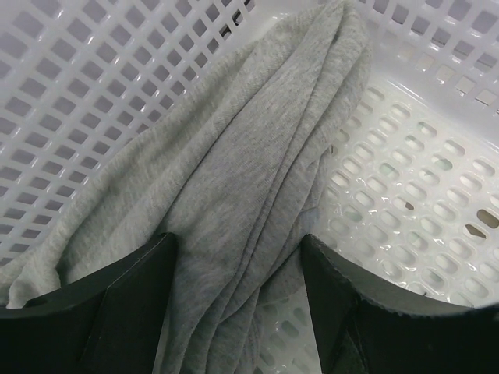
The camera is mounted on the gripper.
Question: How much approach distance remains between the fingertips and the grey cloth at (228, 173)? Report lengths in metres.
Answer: Approx. 0.012 m.

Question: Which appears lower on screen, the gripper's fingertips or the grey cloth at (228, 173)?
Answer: The gripper's fingertips.

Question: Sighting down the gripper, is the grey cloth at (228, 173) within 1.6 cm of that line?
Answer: No

